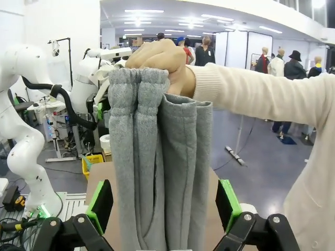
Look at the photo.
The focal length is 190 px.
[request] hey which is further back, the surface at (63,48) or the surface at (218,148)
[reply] The surface at (218,148).
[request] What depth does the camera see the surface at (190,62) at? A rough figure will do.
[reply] 4.0 metres.
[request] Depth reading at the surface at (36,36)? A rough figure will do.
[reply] 2.9 metres.
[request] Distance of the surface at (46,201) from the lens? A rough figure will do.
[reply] 0.7 metres.
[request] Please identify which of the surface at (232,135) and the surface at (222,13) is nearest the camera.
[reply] The surface at (232,135).
